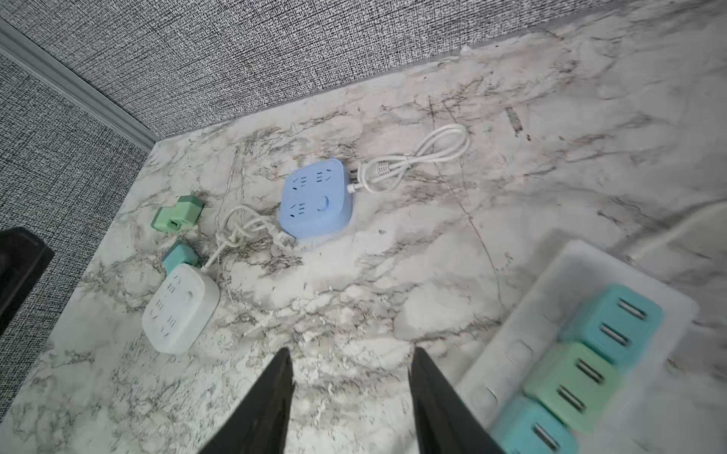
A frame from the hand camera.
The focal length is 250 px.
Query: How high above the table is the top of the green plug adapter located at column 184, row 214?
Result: Its top is 2.8 centimetres up.
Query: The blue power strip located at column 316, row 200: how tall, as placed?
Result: It stands 3.3 centimetres high.
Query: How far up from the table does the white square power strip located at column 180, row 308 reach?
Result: Its top is 3.2 centimetres up.
